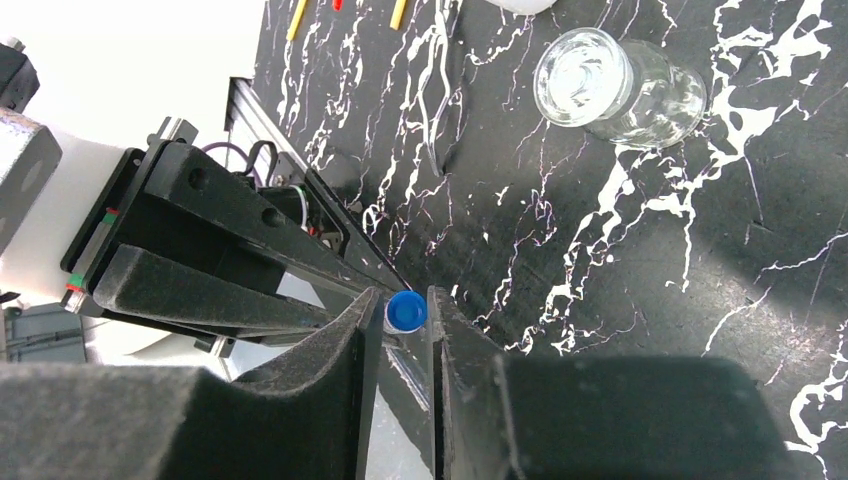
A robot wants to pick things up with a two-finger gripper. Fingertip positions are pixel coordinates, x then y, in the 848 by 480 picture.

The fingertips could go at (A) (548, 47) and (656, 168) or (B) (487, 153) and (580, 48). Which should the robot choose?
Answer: A

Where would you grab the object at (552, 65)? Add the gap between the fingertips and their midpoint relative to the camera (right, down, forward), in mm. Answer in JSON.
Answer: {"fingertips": [[584, 155], [648, 18]], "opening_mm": 60, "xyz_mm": [84, -68, 192]}

